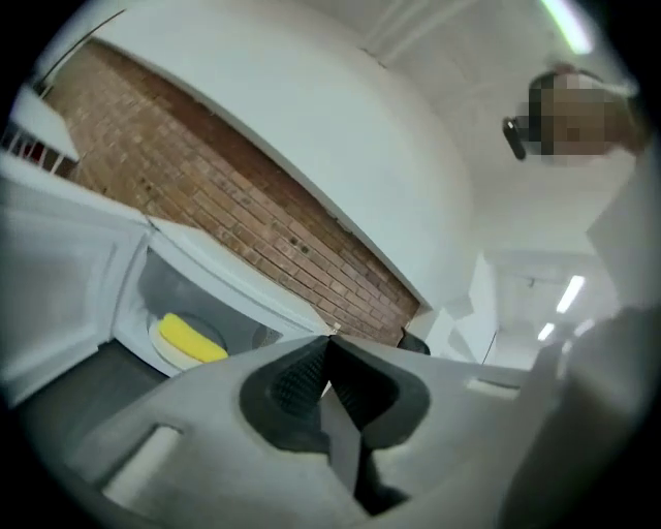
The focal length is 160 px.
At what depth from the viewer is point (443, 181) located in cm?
103.3

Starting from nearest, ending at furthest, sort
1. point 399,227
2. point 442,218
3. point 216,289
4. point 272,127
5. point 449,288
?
point 216,289
point 272,127
point 399,227
point 442,218
point 449,288

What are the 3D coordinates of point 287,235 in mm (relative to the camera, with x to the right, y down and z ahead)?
(-203, -136, 722)

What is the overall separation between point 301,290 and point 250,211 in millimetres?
453

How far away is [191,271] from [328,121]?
84.1 cm

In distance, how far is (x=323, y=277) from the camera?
0.825 m

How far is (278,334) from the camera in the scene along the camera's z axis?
267mm

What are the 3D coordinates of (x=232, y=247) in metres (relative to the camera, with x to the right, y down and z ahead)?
(-0.432, -0.072, 0.625)

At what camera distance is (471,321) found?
1293 millimetres

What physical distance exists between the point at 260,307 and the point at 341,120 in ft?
2.976

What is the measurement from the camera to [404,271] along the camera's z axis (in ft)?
2.937

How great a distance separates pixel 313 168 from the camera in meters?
0.607

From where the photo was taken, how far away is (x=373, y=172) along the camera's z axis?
73.5cm

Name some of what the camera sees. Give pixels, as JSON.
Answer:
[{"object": "corn", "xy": [190, 338]}]

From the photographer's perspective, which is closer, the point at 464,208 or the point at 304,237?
the point at 304,237

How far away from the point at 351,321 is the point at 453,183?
1.500m

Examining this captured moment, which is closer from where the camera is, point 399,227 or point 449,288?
point 399,227

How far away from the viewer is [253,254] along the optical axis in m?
0.667
